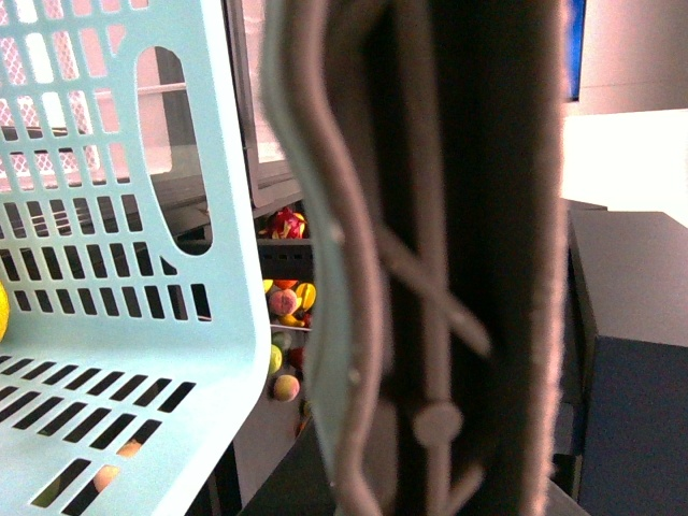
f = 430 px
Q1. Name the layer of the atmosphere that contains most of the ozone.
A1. The stratosphere

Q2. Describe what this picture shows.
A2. A close-up view of a pale blue-green plastic basket beside a large blurry brown object, with colourful fruit-like items and a dark box in the background.

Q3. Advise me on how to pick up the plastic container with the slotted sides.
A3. Grip it firmly by the handle opening in its side and keep it level so nothing inside tips out.

Q4. Given the spot at pixel 51,292 and the spot at pixel 663,354, return the one closer to the camera.
A4. The spot at pixel 663,354 is in front.

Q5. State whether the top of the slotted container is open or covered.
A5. Open

